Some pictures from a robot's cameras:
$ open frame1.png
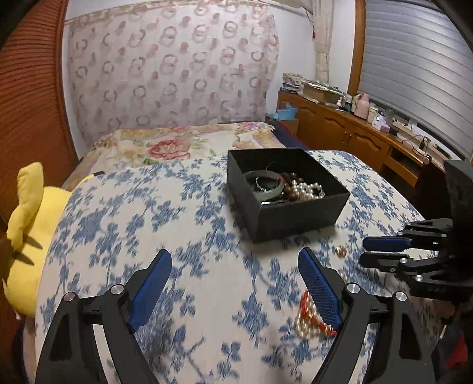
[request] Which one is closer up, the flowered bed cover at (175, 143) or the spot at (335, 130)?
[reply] flowered bed cover at (175, 143)
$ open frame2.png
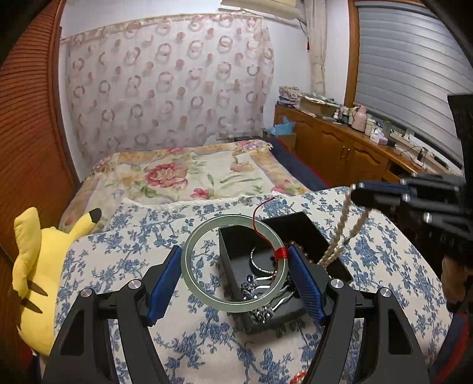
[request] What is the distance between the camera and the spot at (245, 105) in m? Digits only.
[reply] 1.876
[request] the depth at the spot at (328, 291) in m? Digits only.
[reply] 0.070
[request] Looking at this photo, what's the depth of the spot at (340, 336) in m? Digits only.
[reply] 0.042
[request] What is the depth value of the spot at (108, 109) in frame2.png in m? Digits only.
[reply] 1.349
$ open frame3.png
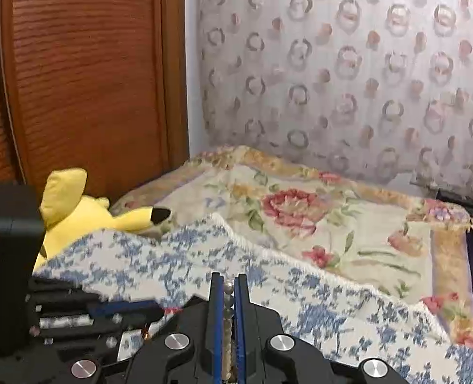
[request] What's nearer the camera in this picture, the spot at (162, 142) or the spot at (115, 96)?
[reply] spot at (115, 96)
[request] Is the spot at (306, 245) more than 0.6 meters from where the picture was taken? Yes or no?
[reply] yes
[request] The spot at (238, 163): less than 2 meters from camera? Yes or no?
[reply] yes
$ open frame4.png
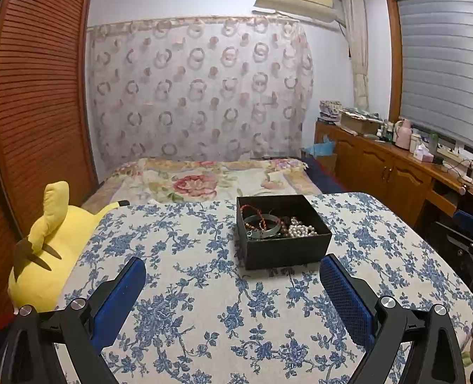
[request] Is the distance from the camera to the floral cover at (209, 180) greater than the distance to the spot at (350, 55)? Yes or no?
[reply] no
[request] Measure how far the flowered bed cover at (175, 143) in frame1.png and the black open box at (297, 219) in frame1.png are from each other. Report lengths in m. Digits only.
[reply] 1.052
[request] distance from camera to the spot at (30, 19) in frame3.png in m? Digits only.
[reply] 0.618
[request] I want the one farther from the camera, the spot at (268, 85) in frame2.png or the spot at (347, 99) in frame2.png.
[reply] spot at (268, 85) in frame2.png
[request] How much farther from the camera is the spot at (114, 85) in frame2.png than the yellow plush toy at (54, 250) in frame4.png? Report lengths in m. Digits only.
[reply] 0.823
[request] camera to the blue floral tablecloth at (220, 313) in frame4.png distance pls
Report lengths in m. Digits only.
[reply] 0.236
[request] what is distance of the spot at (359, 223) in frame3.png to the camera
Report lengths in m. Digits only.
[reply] 1.039
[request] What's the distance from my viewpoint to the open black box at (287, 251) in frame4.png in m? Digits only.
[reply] 0.293
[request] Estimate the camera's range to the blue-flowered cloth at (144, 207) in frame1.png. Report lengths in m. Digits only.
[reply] 0.241
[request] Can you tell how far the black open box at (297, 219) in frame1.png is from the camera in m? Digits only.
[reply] 0.199
